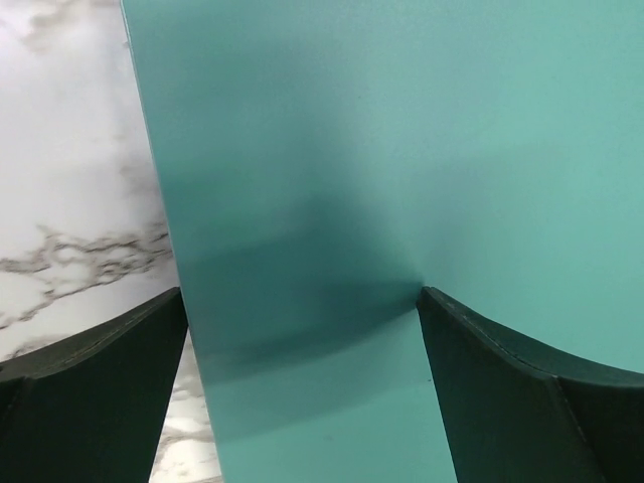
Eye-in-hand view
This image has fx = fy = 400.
Question: Need to know the nearer one: the spot at pixel (379, 50) or the spot at pixel (388, 235).
Answer: The spot at pixel (379, 50)

Question: Measure the straight-line distance from the spot at pixel (388, 235) to the spot at pixel (343, 259).
Answer: 0.7 in

Question: How distant is the spot at pixel (219, 130) from the spot at pixel (369, 92)?
Answer: 1.9 in

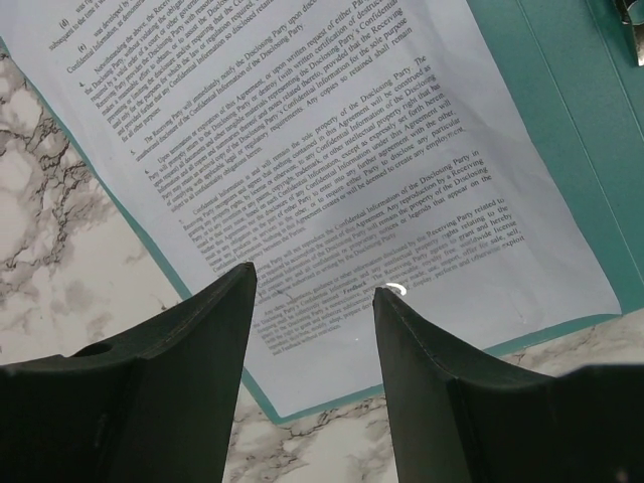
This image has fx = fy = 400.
Question: Measure the straight-line distance from the spot at pixel (574, 92) to the spot at pixel (492, 239).
Answer: 2.8 in

Question: How distant is the spot at pixel (132, 387) from the spot at pixel (166, 126)?
Answer: 7.2 in

